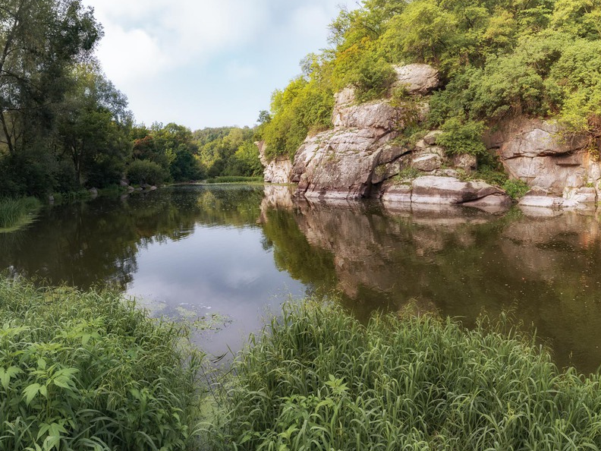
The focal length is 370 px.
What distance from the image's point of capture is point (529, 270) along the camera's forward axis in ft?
31.1

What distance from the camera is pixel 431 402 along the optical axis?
12.0ft

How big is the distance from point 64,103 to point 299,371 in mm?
25017

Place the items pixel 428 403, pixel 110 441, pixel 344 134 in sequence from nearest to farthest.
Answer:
pixel 110 441 < pixel 428 403 < pixel 344 134

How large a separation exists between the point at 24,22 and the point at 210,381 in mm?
21899

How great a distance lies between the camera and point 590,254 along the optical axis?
10.7 metres

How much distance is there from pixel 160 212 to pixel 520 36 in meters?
28.3

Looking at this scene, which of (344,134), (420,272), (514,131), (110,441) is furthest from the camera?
(344,134)

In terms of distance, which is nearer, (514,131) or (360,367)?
(360,367)

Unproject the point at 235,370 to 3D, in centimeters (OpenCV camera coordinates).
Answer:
(-84, 188, 482)

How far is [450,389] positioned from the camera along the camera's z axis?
3885 mm

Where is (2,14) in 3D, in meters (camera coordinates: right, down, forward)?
(-14.73, -10.41, 18.21)

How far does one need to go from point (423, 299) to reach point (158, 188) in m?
54.6

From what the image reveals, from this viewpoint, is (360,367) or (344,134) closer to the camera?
(360,367)

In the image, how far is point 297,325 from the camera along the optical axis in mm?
4781

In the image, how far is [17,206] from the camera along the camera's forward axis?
773 inches

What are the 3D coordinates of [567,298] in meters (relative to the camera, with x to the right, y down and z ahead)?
(5.39, 1.46, 7.62)

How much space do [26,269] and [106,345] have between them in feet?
28.3

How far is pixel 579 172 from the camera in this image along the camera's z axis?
22.2m

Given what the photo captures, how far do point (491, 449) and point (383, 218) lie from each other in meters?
16.7

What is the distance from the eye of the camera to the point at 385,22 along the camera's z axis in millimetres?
36986

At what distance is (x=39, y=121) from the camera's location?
73.0 feet

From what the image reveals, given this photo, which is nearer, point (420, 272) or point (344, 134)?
point (420, 272)
